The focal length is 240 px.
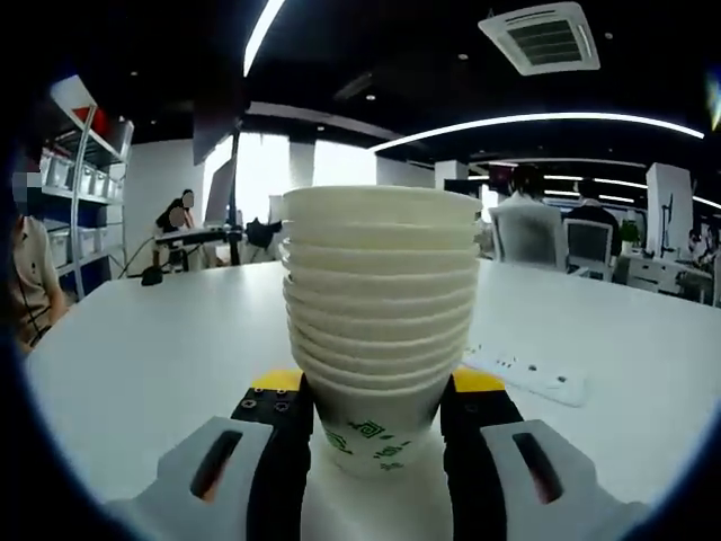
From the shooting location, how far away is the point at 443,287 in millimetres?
73

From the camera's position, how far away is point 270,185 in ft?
14.543

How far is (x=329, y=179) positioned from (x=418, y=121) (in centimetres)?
241.2

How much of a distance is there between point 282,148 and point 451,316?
17.670ft

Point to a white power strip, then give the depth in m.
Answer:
[530,378], 0.164 m

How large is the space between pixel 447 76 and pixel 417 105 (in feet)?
3.665

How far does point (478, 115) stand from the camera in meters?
3.550

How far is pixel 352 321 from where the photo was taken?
0.071 meters

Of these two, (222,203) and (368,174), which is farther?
(368,174)

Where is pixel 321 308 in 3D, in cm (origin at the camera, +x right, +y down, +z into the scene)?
(-1.6, 1.4, 7.3)

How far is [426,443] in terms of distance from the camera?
115 millimetres

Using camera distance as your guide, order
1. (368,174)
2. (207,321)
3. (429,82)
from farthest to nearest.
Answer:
(368,174) > (429,82) > (207,321)

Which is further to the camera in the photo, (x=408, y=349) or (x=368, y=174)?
(x=368, y=174)

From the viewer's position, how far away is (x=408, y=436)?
86 millimetres

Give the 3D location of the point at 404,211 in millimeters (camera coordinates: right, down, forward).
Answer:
(9, -14, 66)

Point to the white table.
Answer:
(147, 372)

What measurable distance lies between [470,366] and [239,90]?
0.881 m

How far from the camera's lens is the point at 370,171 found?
5.791m

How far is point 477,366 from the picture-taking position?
19.6 centimetres
